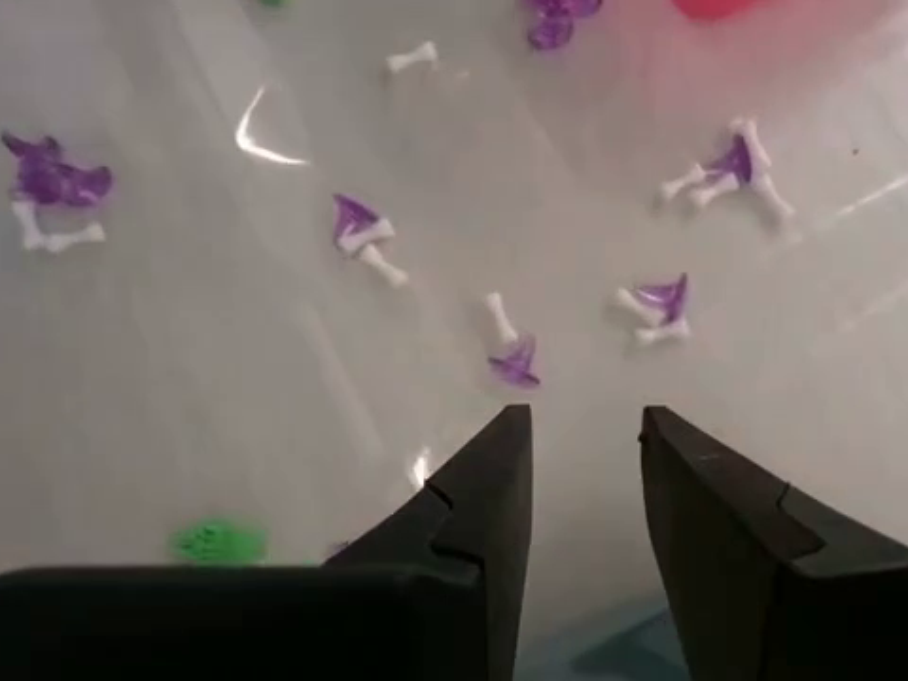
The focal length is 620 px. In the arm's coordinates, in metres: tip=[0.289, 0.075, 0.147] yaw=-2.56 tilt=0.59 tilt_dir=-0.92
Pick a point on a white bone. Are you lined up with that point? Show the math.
White bone: at (509, 333)
Spot straight below the gripper: (582, 465)
Offset right in the image ≈ -0.032 m
Offset up in the image ≈ 0.057 m
Image right, in the arm's axes = (cos(yaw), sin(yaw)) = (cos(-2.56), sin(-2.56)) = (-0.836, -0.549)
Image up, in the arm's axes = (-sin(yaw), cos(yaw)) = (0.549, -0.836)
Move = offset right × image right + offset up × image up = -0.032 × (-0.836, -0.549) + 0.057 × (0.549, -0.836) = (0.058, -0.030) m
Goal = tip + move = (0.289, 0.075) + (0.058, -0.030) = (0.347, 0.045) m
Length of the move = √(0.058² + (-0.030)²) = 0.065 m
Lined up (within 0.02 m)? 0.065 ≥ 0.02, so no
